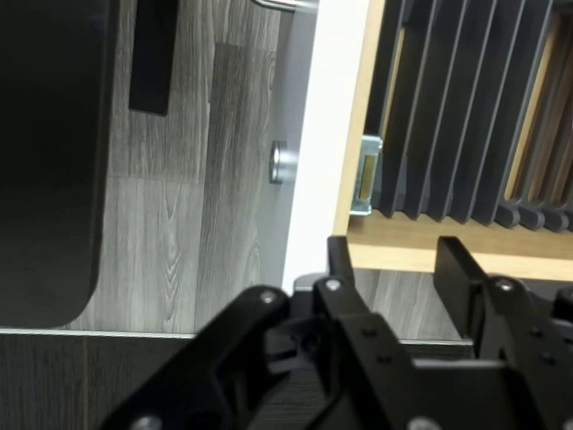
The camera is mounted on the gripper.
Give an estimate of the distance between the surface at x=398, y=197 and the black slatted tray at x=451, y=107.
Between the surface at x=398, y=197 and the black slatted tray at x=451, y=107, the distance is 6.4 cm.

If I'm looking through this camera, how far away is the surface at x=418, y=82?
Looking through the camera, the surface at x=418, y=82 is about 25.3 cm away.

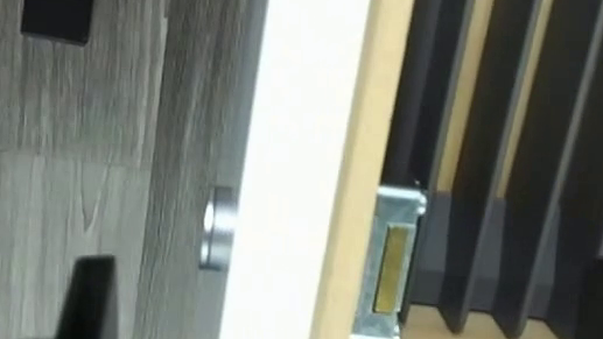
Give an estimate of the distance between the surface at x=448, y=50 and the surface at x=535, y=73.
Between the surface at x=448, y=50 and the surface at x=535, y=73, the distance is 3.4 cm.

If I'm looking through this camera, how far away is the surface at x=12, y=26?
Looking through the camera, the surface at x=12, y=26 is about 95.9 cm away.

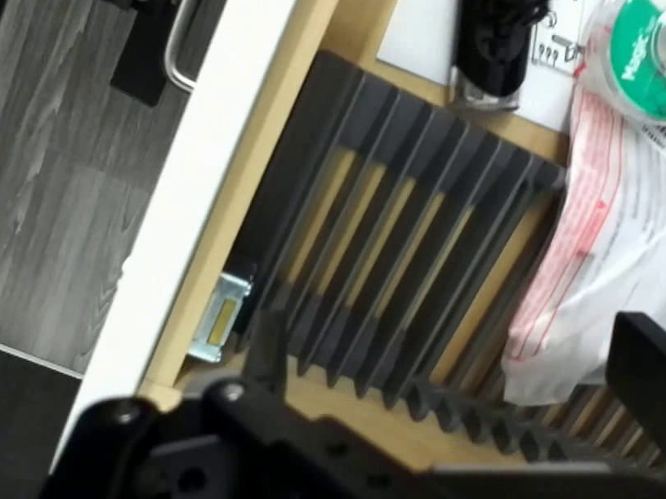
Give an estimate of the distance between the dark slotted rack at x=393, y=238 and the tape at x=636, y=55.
Between the dark slotted rack at x=393, y=238 and the tape at x=636, y=55, the distance is 13.7 cm.

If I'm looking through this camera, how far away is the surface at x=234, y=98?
Looking through the camera, the surface at x=234, y=98 is about 20.0 cm away.

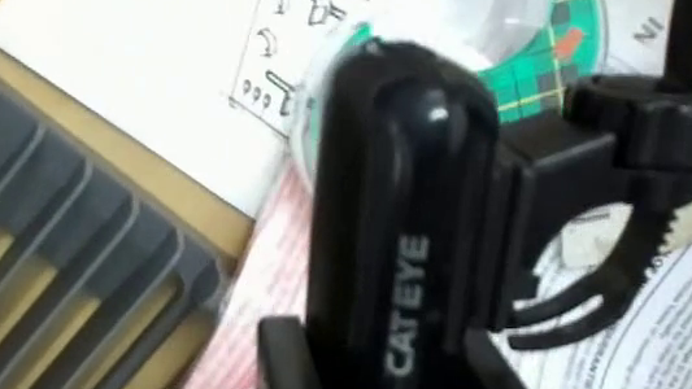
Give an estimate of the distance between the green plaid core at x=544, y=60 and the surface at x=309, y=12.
Between the green plaid core at x=544, y=60 and the surface at x=309, y=12, the distance is 6.8 cm.

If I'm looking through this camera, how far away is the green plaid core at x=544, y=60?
Looking through the camera, the green plaid core at x=544, y=60 is about 28.9 cm away.

